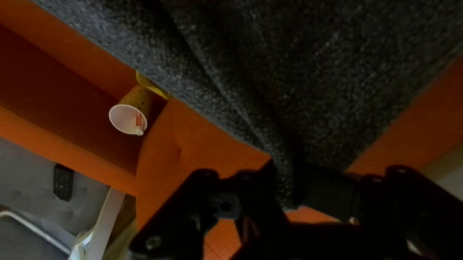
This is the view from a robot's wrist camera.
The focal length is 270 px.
**Question:** Any idea how far the paper cup near [129, 114] is from the cloth near [301, 71] in inches?
**Answer:** Around 23.1 in

**Question:** wondering how long the paper cup near [129, 114] is
(in inches)
**Answer:** Around 4.7 in

